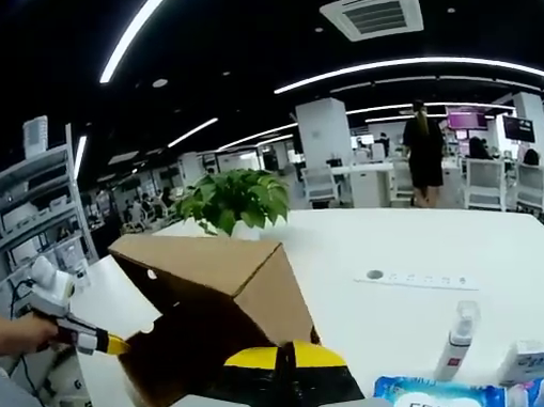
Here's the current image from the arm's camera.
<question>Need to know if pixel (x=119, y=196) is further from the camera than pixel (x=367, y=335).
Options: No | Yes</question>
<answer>Yes</answer>
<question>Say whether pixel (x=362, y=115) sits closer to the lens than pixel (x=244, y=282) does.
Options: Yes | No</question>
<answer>No</answer>
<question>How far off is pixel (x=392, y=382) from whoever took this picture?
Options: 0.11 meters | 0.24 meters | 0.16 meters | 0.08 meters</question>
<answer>0.16 meters</answer>
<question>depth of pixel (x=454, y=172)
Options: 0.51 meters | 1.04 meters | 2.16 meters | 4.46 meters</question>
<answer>2.16 meters</answer>
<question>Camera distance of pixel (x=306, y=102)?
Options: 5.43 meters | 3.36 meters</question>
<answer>5.43 meters</answer>
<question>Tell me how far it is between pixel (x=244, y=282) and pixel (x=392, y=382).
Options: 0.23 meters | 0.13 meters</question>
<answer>0.23 meters</answer>
